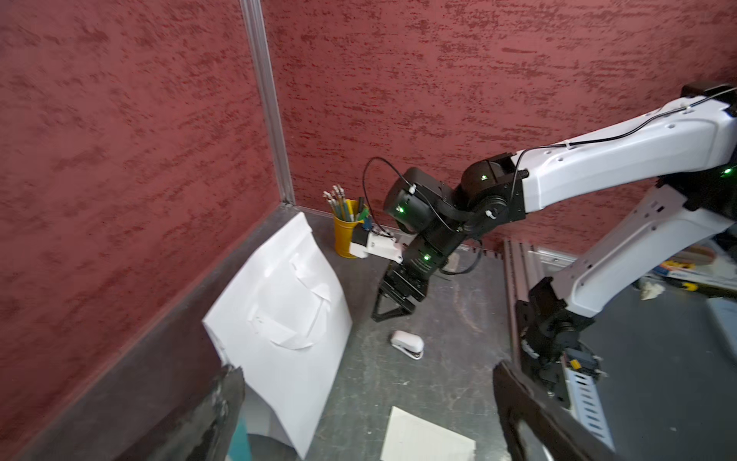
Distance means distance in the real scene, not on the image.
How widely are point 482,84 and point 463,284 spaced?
43.3 centimetres

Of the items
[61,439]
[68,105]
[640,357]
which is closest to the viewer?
[68,105]

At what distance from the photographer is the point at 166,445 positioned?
0.205 ft

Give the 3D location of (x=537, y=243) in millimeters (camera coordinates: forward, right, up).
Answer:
(741, 491, -40)

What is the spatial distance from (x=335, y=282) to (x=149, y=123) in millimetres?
440

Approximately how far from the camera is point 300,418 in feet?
1.166

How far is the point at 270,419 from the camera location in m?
0.392

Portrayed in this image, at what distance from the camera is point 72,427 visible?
1.348 feet

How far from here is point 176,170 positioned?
1.782ft

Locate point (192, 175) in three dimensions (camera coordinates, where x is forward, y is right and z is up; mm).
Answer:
(579, -389, 112)

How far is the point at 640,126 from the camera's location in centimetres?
28.3

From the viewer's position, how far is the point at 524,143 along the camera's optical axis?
0.611m

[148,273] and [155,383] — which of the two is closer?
[155,383]

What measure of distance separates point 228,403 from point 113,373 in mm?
597

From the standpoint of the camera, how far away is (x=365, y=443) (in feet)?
1.319

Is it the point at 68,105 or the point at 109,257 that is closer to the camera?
the point at 68,105

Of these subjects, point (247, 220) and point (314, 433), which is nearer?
point (314, 433)

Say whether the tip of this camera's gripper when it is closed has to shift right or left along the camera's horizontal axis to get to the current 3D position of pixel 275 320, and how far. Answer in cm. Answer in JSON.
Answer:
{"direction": "left", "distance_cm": 12.5}

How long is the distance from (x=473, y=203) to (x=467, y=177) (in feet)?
0.146

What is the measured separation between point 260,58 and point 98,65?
1.218 feet

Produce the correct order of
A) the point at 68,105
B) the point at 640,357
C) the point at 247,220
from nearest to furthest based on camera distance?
1. the point at 68,105
2. the point at 640,357
3. the point at 247,220

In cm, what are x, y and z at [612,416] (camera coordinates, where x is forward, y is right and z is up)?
(43.1, 41.2, -29.3)

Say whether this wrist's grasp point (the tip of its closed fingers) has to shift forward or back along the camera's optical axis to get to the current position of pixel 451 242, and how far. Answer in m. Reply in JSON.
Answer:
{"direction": "forward", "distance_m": 0.273}

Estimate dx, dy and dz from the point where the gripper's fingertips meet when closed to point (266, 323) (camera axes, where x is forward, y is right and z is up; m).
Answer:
(0.248, -0.132, -0.066)

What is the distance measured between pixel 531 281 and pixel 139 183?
876mm

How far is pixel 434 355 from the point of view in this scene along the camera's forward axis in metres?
0.508

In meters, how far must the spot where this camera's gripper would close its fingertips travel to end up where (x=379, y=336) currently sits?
0.468
